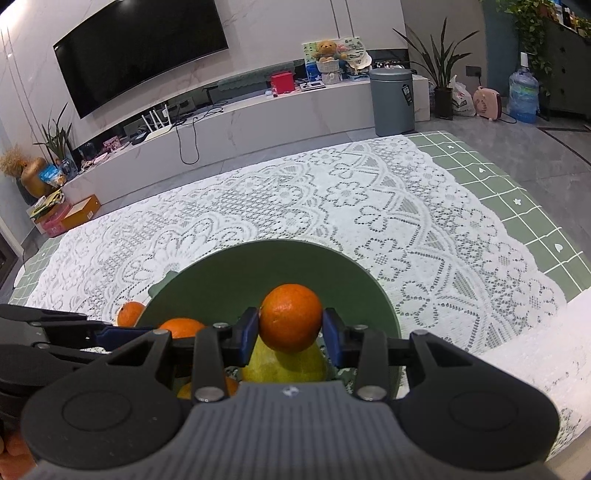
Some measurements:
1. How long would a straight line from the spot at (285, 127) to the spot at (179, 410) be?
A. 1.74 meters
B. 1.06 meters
A.
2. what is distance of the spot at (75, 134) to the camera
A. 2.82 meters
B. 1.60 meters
B.
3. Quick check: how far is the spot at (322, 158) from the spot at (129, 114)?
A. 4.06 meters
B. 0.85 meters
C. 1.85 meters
C.
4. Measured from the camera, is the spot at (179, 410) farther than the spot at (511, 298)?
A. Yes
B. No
B.
